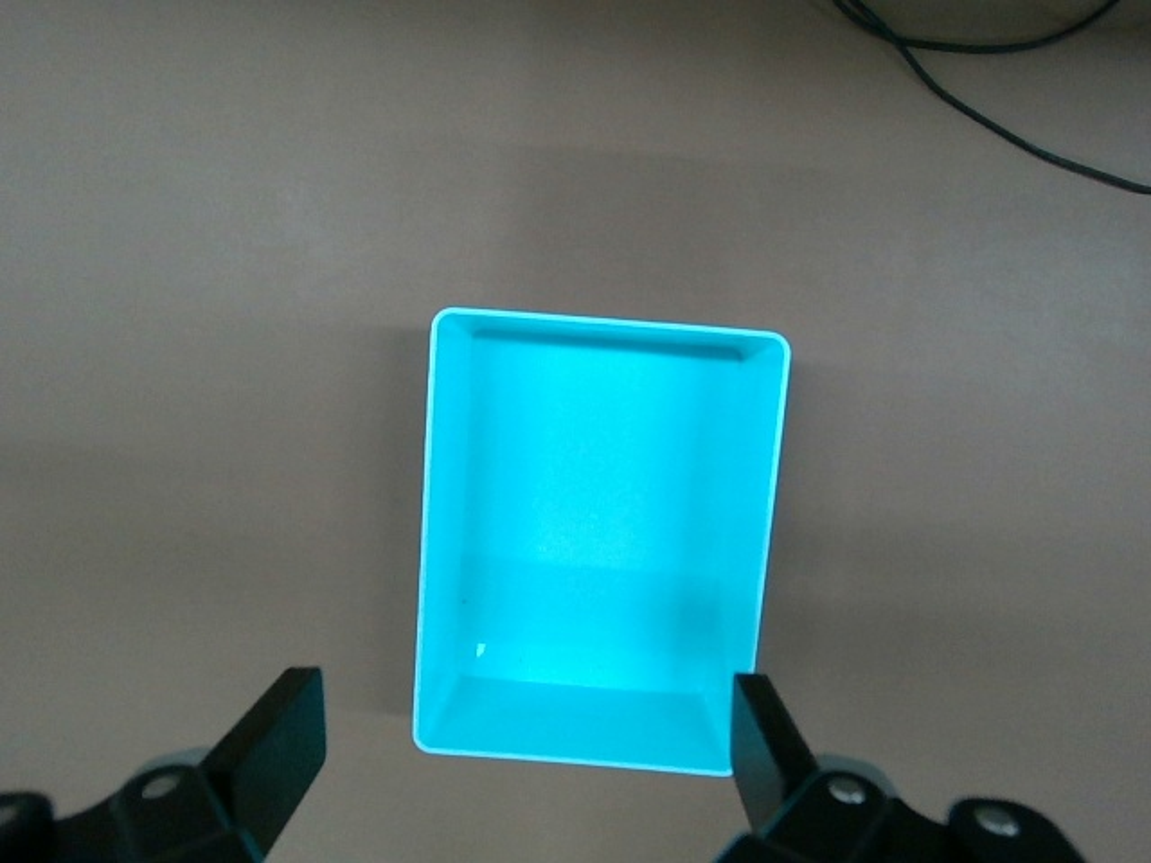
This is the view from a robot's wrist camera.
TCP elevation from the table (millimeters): 419
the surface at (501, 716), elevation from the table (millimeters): 58
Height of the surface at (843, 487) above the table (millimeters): 0
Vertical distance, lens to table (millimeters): 574
